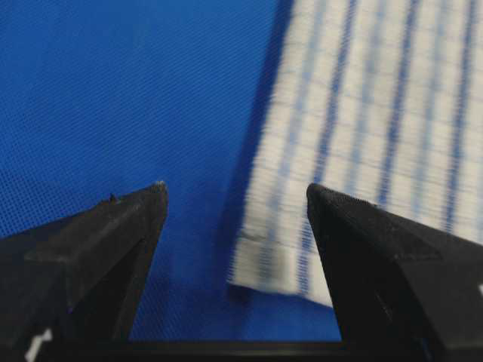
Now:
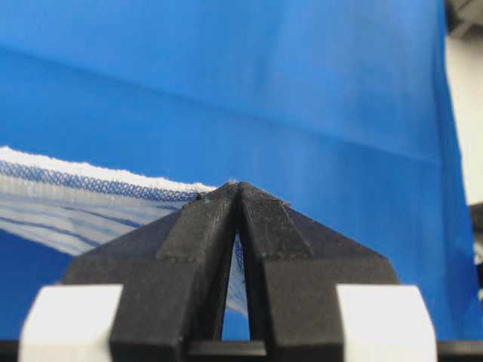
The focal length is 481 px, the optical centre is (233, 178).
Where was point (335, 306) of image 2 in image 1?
on the gripper
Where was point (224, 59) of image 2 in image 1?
out of view
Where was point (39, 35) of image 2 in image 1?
out of view
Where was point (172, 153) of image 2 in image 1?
out of view
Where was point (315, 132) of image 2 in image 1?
out of view
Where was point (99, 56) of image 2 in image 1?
out of view
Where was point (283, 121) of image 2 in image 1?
out of view
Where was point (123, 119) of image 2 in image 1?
out of view
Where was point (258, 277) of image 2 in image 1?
on the gripper
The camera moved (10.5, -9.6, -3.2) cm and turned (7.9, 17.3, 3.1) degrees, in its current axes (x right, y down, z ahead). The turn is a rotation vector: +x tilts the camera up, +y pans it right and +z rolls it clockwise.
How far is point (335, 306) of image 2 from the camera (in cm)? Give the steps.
Match in image 1: it moves with the camera, so can't triangulate
Depth by eye ≈ 7.9 cm
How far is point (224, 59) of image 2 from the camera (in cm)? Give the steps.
Match in image 1: out of view, so can't triangulate
Depth by eye ≈ 35.7 cm
